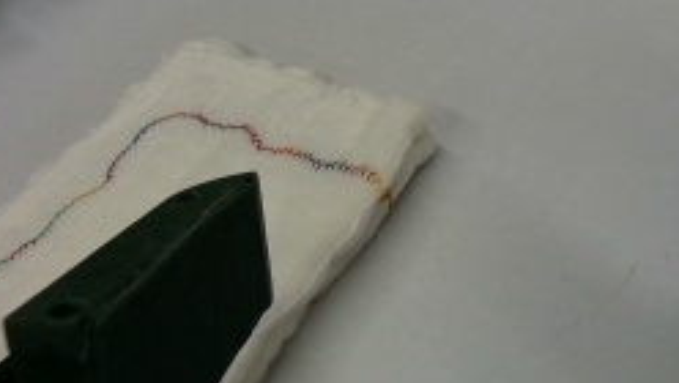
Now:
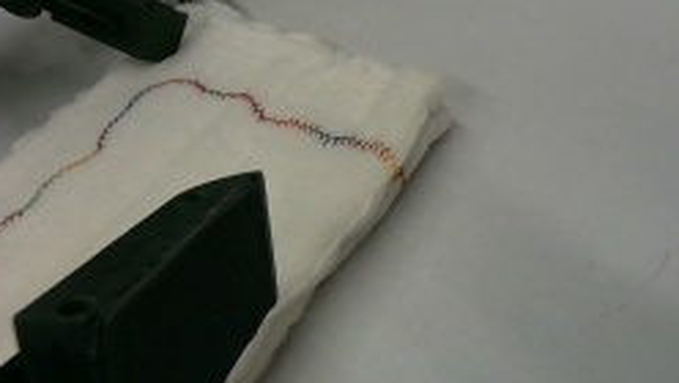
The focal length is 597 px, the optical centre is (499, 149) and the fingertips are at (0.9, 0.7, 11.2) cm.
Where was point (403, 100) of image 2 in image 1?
[389, 127]
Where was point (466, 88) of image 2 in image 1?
[452, 116]
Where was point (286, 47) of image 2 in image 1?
[282, 81]
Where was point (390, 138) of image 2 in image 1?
[376, 162]
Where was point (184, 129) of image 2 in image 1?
[187, 160]
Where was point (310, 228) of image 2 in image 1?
[303, 247]
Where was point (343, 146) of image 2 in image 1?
[334, 171]
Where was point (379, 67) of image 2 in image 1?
[368, 97]
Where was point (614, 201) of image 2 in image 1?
[588, 216]
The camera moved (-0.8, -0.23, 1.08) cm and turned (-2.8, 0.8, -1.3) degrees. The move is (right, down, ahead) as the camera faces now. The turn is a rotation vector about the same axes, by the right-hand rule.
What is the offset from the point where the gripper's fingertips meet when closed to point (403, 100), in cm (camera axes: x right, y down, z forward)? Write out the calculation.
Match in image 1: (389, 127)
Lens distortion: small
Corrected for the turn = (389, 127) rotated by (2.8, -0.8, 1.3) degrees = (381, 95)
Shift in x = 381 - 403 = -22 px
Pixels from centre = 381 - 499 = -118 px
Depth = (focal length * move right - pixels from centre * move ahead) / shift = (597 * (-0.8) - (-118) * 1.08) / (-22) = (-477.6 - (-127.44)) / (-22) = -350.16 / (-22) = 15.9 cm
Right of the camera = (x - centre x) * depth / focal length = (403 - 499) * 15.9 / 597 = -2.6 cm
Down from the camera = (y - centre y) * depth / focal length = (100 - 149) * 15.9 / 597 = -1.3 cm
From the fingertips = (right, down, depth) - fingertips = (-2.6, -1.3, 15.9) - (0.9, 0.7, 11.2) = (-3.5, -2.0, 4.7) cm
If I closed now, would that point be between the fingertips? no
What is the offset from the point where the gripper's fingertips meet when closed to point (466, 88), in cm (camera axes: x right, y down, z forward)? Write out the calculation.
Match in image 1: (452, 116)
Lens distortion: small
Corrected for the turn = (452, 116) rotated by (2.8, -0.8, 1.3) degrees = (444, 85)
Shift in x = 444 - 466 = -22 px
Pixels from centre = 444 - 499 = -55 px
Depth = (focal length * move right - pixels from centre * move ahead) / shift = (597 * (-0.8) - (-55) * 1.08) / (-22) = (-477.6 - (-59.4)) / (-22) = -418.2 / (-22) = 19.0 cm
Right of the camera = (x - centre x) * depth / focal length = (466 - 499) * 19.0 / 597 = -1.1 cm
Down from the camera = (y - centre y) * depth / focal length = (88 - 149) * 19.0 / 597 = -1.9 cm
From the fingertips = (right, down, depth) - fingertips = (-1.1, -1.9, 19.0) - (0.9, 0.7, 11.2) = (-2.0, -2.6, 7.8) cm
If I closed now, would that point be between the fingertips? no
